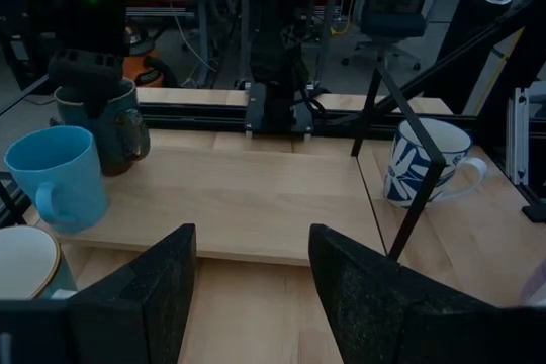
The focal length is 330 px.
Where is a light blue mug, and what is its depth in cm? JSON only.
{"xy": [52, 157], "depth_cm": 37.3}
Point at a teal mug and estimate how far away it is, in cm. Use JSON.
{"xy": [119, 130], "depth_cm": 38.9}
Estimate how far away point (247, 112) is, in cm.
61.8
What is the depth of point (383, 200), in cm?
47.1
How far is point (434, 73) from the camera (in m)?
0.514
